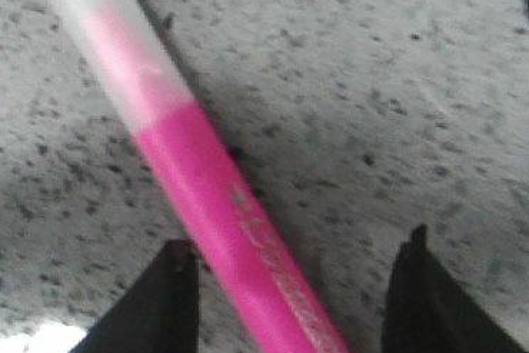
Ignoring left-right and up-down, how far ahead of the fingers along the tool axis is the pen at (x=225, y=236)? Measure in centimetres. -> 2.4
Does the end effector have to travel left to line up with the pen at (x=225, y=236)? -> Yes.
